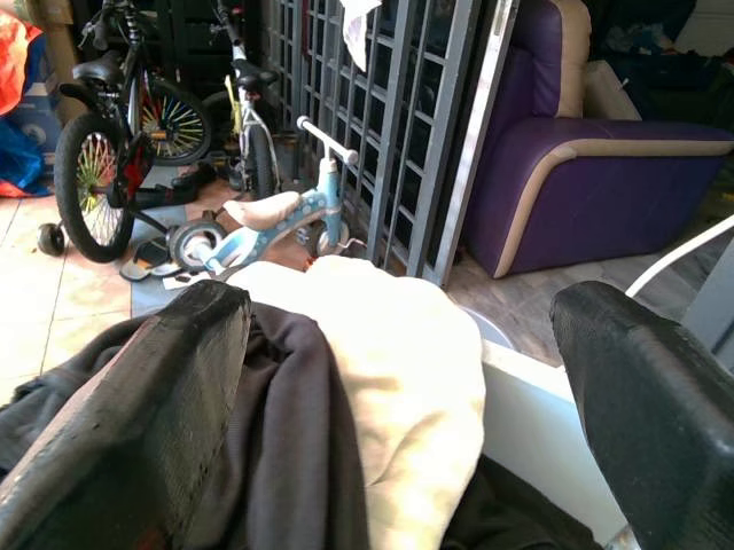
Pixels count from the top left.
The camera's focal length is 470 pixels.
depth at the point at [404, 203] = 133.0 centimetres
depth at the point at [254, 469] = 20.0 centimetres
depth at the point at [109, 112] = 143.9 centimetres
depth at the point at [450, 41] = 105.0 centimetres
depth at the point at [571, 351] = 9.5 centimetres
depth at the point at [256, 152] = 147.8 centimetres
